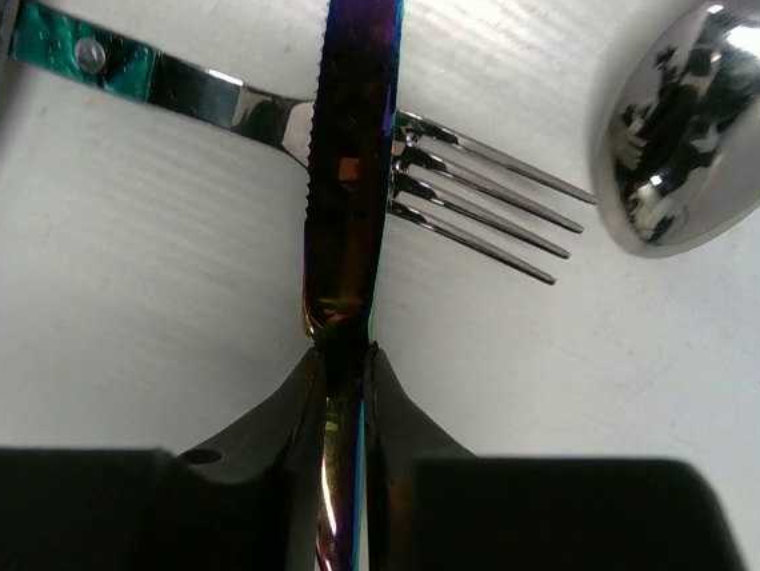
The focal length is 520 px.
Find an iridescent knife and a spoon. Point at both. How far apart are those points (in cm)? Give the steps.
Iridescent knife: pixel (359, 68), depth ≈ 11.2 cm
Spoon: pixel (699, 139), depth ≈ 12.1 cm
Difference in the image plane ≈ 8.0 cm
Depth difference = 12.1 - 11.2 = 0.9 cm
Distance = √(difference in the image plane² + depth difference²) = √(8.0² + 0.9²) = 8.1 cm
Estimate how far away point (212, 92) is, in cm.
11.9
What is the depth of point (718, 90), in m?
0.12
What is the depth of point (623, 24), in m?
0.12
